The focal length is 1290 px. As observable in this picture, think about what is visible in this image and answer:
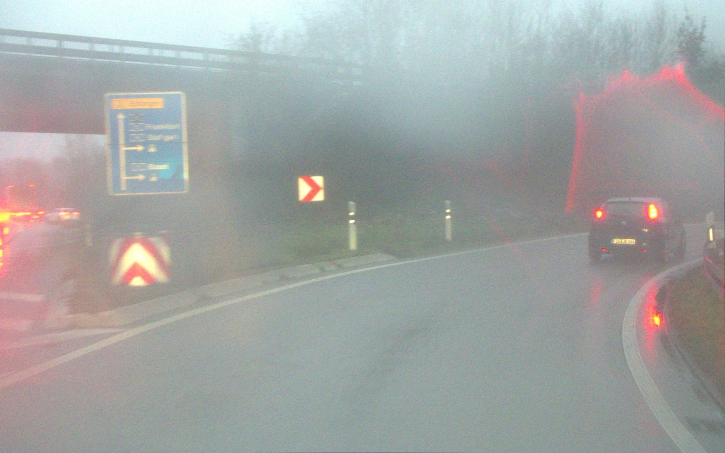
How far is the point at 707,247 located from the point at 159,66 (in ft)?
82.1

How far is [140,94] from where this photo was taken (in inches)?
1623

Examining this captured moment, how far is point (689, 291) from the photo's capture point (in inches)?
777

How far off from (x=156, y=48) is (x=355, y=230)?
17.1 metres

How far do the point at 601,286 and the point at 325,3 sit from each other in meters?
8.21

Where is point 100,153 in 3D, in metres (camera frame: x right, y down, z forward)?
(-8.25, -2.15, 41.05)

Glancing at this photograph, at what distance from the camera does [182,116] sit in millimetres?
41508

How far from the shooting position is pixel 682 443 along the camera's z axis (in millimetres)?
8539

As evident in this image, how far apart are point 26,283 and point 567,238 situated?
13.0 m

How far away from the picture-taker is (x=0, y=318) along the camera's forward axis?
1753 cm

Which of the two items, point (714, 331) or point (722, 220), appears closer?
point (714, 331)

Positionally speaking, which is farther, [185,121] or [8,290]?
[185,121]

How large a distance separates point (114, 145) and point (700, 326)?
29.1 metres

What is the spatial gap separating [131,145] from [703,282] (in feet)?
80.9

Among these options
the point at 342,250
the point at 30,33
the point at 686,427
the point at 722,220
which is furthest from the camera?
the point at 30,33

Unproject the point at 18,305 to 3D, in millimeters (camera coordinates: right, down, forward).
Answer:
(-4727, 1151, 17891)

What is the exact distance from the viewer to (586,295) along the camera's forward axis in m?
27.3

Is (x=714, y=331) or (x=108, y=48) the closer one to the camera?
(x=714, y=331)

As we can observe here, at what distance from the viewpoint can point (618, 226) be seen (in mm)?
27192

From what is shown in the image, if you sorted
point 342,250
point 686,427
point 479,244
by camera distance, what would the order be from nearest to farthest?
1. point 686,427
2. point 342,250
3. point 479,244

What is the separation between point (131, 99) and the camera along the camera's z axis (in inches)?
1623

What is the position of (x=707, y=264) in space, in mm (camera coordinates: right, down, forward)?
(5278, 648, 19652)

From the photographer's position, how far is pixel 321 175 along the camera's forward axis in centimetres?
2614
